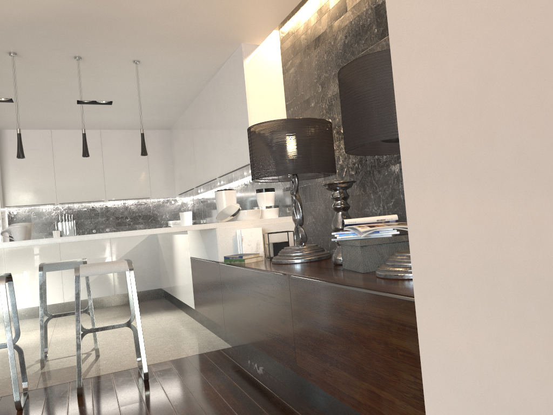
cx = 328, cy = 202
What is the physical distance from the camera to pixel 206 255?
4.21 m

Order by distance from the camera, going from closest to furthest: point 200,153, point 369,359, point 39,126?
point 369,359 → point 200,153 → point 39,126

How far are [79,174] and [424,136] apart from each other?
22.0 ft

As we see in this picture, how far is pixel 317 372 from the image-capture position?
230cm

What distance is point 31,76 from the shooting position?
4.37m

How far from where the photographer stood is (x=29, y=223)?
3583mm

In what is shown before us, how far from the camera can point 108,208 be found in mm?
7118

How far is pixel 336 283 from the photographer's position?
2.05 meters

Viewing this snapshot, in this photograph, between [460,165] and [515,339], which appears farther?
[460,165]

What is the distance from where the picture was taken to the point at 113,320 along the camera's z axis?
5.44 meters

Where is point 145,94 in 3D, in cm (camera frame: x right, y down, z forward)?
(-203, -120, 527)

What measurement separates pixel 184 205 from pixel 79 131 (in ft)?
6.08

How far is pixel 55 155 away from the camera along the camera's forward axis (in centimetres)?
655

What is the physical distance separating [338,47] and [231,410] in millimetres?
2387

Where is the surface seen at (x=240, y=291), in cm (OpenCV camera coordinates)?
(-62, 63, 335)

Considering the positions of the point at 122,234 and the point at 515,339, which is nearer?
the point at 515,339

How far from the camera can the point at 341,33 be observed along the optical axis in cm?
325

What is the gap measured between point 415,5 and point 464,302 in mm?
675

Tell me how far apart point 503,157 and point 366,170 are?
7.17 feet

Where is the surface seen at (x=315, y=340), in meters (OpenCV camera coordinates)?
(-0.07, 0.67, 2.31)

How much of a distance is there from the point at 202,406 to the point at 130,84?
3.51 metres

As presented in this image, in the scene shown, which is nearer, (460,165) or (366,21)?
(460,165)

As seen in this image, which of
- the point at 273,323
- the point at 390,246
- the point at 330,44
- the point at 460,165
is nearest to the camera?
the point at 460,165
